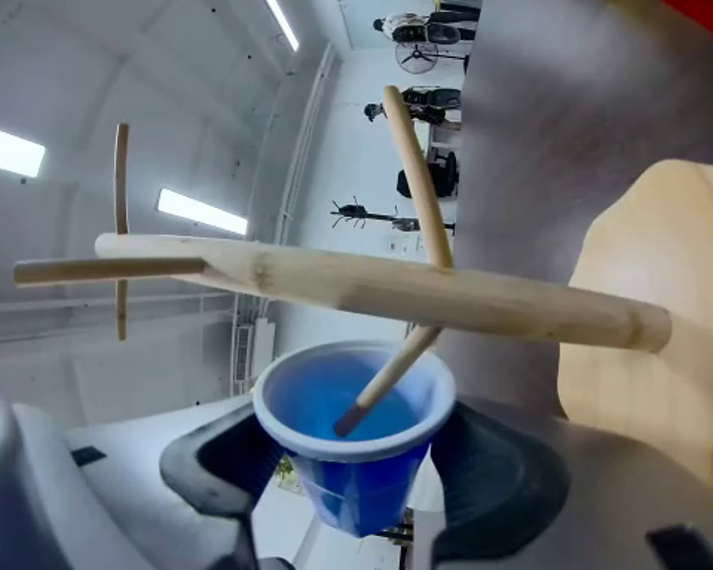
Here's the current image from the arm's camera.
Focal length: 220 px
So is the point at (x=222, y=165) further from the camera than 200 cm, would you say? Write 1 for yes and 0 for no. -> 1
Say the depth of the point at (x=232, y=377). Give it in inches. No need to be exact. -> About 108 in from the camera.
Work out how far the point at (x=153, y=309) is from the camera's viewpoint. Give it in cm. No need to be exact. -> I'd estimate 204 cm.
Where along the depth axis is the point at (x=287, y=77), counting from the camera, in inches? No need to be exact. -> Somewhere near 108 in.
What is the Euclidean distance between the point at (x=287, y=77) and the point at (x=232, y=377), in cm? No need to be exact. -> About 466 cm apart.
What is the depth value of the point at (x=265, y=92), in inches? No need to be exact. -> Around 124 in.
